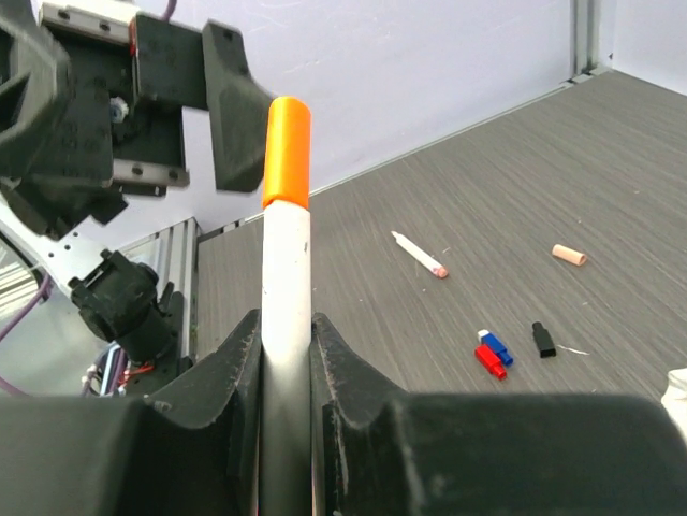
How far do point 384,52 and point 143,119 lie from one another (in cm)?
58.1

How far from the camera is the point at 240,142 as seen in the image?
0.737 ft

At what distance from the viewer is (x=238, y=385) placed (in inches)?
3.32

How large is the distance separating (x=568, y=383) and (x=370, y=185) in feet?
1.375

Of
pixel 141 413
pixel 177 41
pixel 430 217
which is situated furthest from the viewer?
pixel 430 217

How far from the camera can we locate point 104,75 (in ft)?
0.755

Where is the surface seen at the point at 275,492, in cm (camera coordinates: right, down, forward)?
(-1.5, 5.0, 9.7)

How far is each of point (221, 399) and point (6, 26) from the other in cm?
17.2

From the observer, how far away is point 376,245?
2.027 feet

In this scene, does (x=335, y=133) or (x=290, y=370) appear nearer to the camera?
(x=290, y=370)

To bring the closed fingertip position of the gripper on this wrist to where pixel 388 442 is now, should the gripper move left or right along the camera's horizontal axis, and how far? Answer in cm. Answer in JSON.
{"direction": "right", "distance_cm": 2.3}

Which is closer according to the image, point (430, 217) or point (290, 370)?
point (290, 370)

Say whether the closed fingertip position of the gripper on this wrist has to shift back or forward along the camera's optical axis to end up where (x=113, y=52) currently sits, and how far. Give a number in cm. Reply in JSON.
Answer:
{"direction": "forward", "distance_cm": 9.0}

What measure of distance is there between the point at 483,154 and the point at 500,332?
32.9cm

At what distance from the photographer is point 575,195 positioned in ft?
1.884

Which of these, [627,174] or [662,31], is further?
[662,31]

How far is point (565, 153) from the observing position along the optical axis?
64.2 cm

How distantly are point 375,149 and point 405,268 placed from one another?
33.3 centimetres

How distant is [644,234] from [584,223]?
56mm

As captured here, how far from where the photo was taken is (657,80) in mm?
705

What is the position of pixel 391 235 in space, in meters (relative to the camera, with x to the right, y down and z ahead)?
(0.061, -0.029, 0.624)

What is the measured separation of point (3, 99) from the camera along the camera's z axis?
0.164 metres

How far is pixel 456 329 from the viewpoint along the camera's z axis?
0.481 meters

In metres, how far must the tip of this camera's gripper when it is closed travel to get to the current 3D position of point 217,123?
0.139

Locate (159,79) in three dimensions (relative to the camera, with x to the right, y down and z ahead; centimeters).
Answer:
(-9.8, -9.5, 23.9)

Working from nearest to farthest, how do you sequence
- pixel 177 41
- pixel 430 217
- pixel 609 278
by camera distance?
pixel 177 41 → pixel 609 278 → pixel 430 217

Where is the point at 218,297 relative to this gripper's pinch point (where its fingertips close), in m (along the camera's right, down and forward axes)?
(-0.158, 0.036, 0.495)
